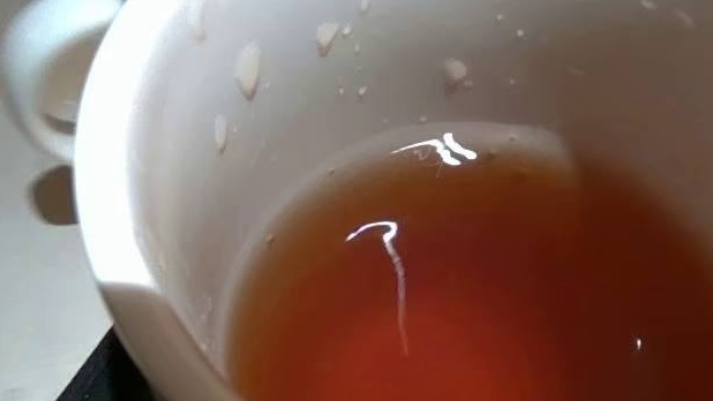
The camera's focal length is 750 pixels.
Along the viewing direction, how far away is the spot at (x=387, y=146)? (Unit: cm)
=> Around 13.7cm.
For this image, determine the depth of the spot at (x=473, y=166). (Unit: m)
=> Its depth is about 0.139m.
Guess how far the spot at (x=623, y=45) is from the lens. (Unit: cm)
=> Estimated at 11.9cm.
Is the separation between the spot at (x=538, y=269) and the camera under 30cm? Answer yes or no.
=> Yes.
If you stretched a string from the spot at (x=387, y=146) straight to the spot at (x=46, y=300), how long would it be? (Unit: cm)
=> That's roughly 15.7cm.
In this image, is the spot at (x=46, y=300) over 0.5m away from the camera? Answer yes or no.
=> No.
